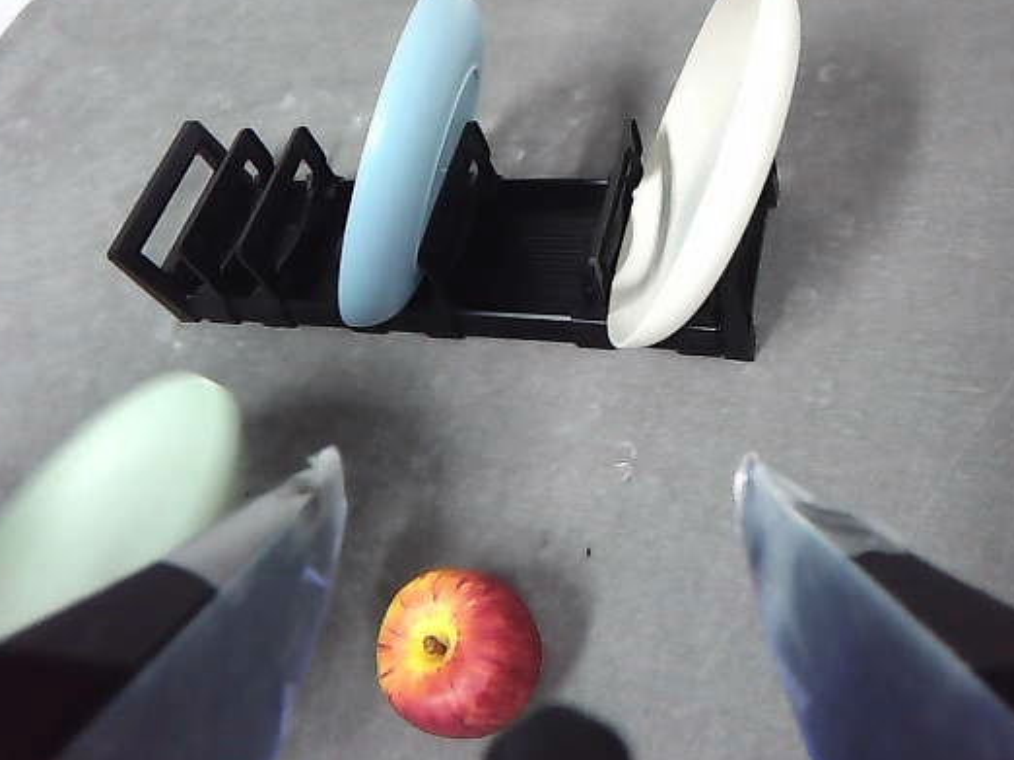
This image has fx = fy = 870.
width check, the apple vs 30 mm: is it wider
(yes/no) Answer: yes
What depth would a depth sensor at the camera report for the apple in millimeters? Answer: Its depth is about 371 mm.
